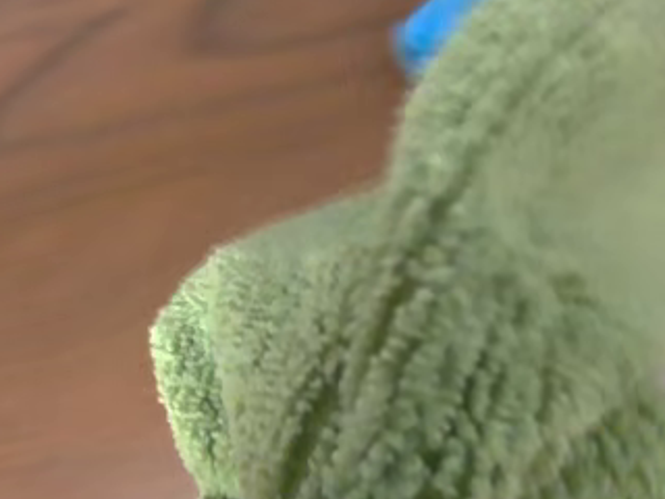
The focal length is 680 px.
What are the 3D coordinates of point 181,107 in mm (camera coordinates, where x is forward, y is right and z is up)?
(323, -72, 68)

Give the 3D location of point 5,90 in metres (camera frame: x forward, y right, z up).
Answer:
(0.351, -0.170, 0.083)

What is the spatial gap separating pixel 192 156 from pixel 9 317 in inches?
4.91

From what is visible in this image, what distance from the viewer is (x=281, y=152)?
30.7 centimetres

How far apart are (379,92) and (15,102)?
0.627ft

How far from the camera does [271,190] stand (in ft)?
1.006

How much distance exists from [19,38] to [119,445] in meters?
0.215

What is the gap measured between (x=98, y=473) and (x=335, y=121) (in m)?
0.198

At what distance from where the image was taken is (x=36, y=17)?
35.0cm

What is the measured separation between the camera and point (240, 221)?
1.013 feet

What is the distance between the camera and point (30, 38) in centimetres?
35.0

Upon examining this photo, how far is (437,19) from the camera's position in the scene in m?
0.266

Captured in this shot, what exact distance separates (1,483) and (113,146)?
0.176 metres

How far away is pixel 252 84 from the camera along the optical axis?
314mm

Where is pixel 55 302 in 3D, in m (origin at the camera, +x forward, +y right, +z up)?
(0.331, -0.136, -0.026)

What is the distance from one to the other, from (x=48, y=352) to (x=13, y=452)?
0.053 meters

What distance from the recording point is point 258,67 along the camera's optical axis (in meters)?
0.314

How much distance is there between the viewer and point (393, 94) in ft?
0.972
